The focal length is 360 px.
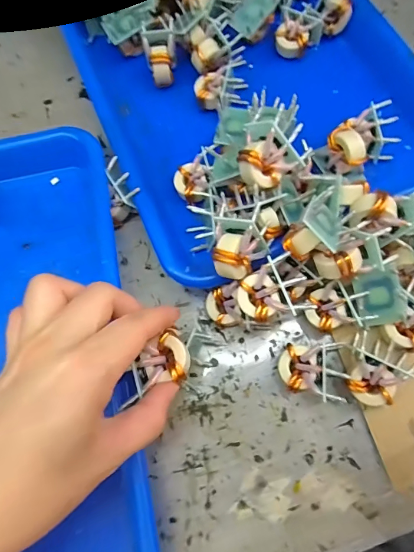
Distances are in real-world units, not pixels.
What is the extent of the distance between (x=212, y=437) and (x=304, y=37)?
1.080 ft

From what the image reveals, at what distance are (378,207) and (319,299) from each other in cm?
6.9

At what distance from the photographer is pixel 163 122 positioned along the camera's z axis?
0.313m

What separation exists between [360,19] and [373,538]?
1.283 ft

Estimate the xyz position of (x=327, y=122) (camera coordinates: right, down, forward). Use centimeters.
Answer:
(10.3, -13.1, 31.2)

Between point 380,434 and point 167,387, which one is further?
point 380,434

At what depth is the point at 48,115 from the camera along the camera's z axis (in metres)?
0.320

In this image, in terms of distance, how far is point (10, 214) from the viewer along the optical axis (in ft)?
0.928

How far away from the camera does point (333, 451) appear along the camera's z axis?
9.24 inches

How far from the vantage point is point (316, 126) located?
31.3cm

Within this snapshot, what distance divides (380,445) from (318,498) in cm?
5.1

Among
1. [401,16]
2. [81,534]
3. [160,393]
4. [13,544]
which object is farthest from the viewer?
[401,16]

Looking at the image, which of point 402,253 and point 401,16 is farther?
point 401,16

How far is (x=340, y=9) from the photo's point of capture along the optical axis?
0.306 m

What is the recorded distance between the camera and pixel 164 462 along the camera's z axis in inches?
9.25

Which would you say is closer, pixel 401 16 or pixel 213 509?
pixel 213 509

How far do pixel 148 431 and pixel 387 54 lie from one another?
0.337 metres

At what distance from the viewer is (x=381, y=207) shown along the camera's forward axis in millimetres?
218

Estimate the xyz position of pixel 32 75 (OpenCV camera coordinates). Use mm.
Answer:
(-159, -184, 333)

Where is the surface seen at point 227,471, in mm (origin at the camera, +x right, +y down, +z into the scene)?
(13, 125, 233)

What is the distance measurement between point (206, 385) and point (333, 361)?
0.090 metres

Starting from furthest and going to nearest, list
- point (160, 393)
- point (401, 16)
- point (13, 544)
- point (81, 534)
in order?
point (401, 16)
point (81, 534)
point (160, 393)
point (13, 544)

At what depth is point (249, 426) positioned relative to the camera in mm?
240
